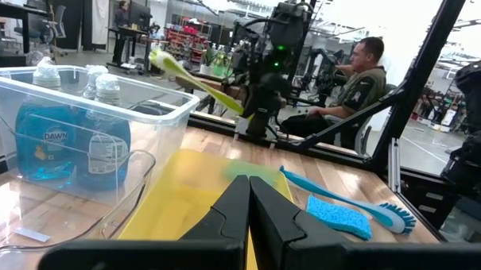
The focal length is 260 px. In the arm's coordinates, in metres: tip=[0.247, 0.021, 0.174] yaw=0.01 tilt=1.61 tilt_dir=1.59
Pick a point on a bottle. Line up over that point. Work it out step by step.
Bottle: pixel (46, 143)
Going straight down, the gripper lands: below the picture
Error right in the picture ≈ -0.244 m
Error up in the picture ≈ 0.236 m
Picture right, in the arm's axes = (cos(yaw), sin(yaw)) = (cos(0.01), sin(0.01)) = (1.000, 0.010)
Picture up, in the arm's axes = (-sin(yaw), cos(yaw)) = (-0.010, 1.000)
Move = error right × picture right + error up × picture up = -0.244 × (1.000, 0.010) + 0.236 × (-0.010, 1.000) = (-0.246, 0.234) m
Goal = tip + move = (0.247, 0.021) + (-0.246, 0.234) = (0.001, 0.255) m
Distance to move = √((-0.246)² + 0.234²) = 0.340 m
Lined up to begin with (within 0.02 m)? 0.340 ≥ 0.02, so no
